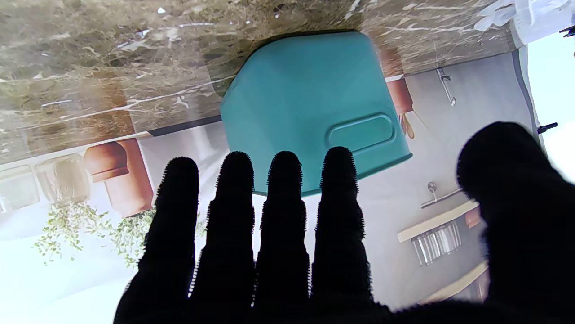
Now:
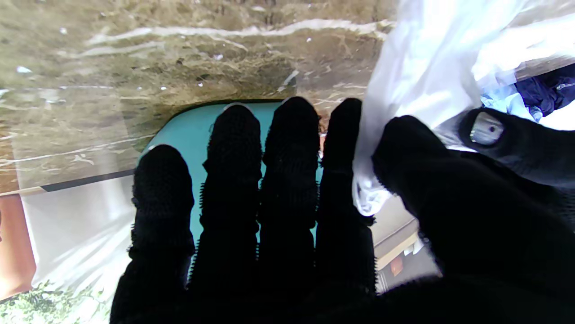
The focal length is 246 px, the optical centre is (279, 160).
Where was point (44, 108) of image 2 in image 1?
[167, 47]
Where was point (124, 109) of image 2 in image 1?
[217, 46]
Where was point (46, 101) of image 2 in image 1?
[169, 39]
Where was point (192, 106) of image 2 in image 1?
[267, 41]
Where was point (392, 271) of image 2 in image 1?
[467, 223]
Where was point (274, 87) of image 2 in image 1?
[341, 14]
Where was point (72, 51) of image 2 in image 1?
out of view
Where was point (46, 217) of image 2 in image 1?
[155, 156]
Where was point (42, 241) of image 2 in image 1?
[155, 174]
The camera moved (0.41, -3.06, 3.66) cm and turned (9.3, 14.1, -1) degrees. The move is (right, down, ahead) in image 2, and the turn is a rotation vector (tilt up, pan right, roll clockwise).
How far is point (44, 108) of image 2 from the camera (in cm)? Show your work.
Same point in image 1: (167, 47)
Lens distortion: small
Corrected for the turn = (167, 47) rotated by (-9.3, -14.1, 1) degrees = (96, 77)
Parallax in x = 96 - 44 = 52 px
Pixels from centre = 96 - 279 = -183 px
Depth = (focal length · move right - pixels from centre · move ahead) / parallax = (246 · 0.41 - (-183) · 3.66) / 52 = (100.86 - (-669.78)) / 52 = 770.64 / 52 = 14.8 cm
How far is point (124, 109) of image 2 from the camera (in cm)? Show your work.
Same point in image 1: (217, 46)
Lens distortion: small
Corrected for the turn = (217, 46) rotated by (-9.3, -14.1, 1) degrees = (155, 82)
Parallax in x = 155 - 124 = 31 px
Pixels from centre = 155 - 279 = -124 px
Depth = (focal length · move right - pixels from centre · move ahead) / parallax = (246 · 0.41 - (-124) · 3.66) / 31 = (100.86 - (-453.84)) / 31 = 554.7 / 31 = 17.9 cm
